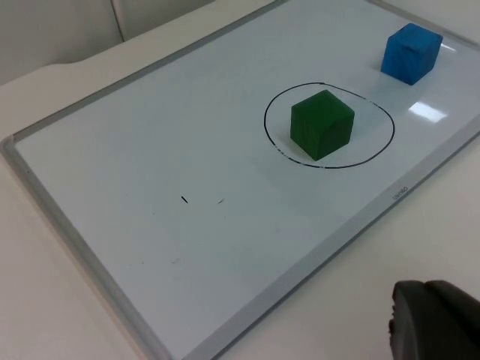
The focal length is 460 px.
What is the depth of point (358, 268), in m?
0.436
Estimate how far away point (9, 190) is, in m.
0.533
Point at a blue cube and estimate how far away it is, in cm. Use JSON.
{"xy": [412, 49], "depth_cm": 56.9}
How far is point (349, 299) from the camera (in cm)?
41.6
